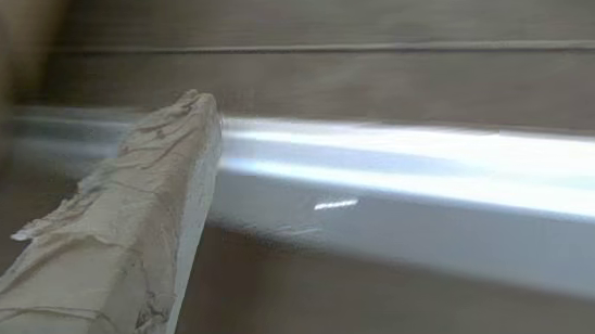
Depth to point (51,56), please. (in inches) 33
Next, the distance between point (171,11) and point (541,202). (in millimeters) 414
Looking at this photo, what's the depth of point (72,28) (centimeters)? 82
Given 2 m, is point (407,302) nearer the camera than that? yep
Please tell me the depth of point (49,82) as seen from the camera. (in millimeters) 820
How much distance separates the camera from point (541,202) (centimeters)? 48
